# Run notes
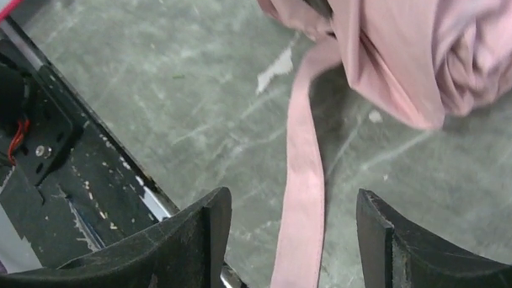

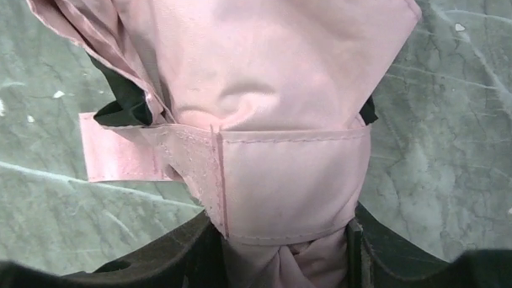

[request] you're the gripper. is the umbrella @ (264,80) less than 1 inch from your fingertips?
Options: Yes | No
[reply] No
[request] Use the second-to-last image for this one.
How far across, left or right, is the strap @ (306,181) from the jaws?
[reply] 0.2 inches to the right
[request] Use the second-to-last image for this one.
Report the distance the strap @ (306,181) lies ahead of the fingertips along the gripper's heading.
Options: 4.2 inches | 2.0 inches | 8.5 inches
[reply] 2.0 inches
